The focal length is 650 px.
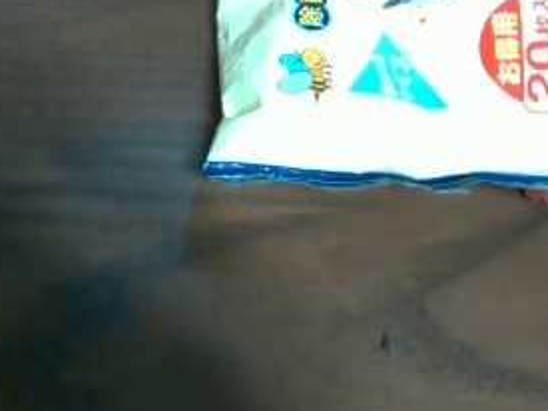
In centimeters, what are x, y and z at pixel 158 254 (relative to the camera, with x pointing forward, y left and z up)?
(18.2, 3.3, -1.4)

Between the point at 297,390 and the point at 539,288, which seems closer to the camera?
the point at 297,390

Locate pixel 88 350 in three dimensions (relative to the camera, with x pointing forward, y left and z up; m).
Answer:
(0.166, 0.048, -0.038)

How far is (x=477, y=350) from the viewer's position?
20.7 cm

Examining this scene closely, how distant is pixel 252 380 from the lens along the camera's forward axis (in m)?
0.178

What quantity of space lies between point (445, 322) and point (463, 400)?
23 mm

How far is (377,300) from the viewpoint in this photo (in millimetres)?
202

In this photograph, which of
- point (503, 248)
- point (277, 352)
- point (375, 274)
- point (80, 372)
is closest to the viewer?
point (80, 372)

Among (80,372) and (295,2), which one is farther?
(295,2)

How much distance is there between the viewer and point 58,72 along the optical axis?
193 mm

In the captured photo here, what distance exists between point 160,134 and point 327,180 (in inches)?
2.08

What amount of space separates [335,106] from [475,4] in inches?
2.14

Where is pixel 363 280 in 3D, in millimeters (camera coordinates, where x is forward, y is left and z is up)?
(203, -27, -23)

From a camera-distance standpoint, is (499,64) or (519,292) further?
(519,292)

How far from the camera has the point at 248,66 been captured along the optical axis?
189mm

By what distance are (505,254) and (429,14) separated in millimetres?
85

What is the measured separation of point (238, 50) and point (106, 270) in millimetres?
77

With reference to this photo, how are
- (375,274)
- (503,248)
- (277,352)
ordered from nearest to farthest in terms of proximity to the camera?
1. (277,352)
2. (375,274)
3. (503,248)

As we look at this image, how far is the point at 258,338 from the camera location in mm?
184

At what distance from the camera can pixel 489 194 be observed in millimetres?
233

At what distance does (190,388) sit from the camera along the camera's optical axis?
0.564 feet

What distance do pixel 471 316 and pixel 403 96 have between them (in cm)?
7.4

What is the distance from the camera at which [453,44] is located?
0.197 metres
